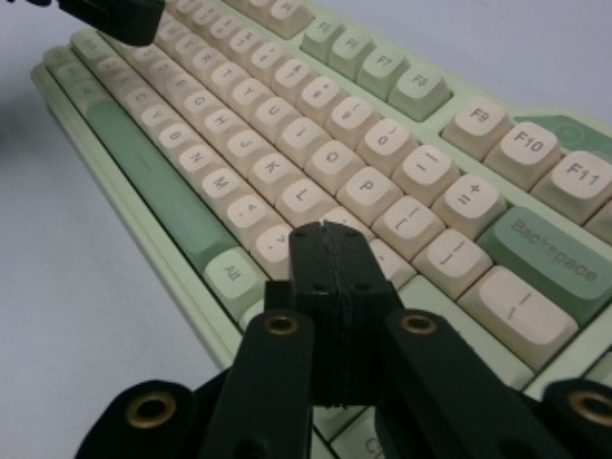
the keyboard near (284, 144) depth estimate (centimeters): 17
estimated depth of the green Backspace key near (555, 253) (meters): 0.12
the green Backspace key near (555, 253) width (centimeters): 2
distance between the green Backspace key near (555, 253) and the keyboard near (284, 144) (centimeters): 10
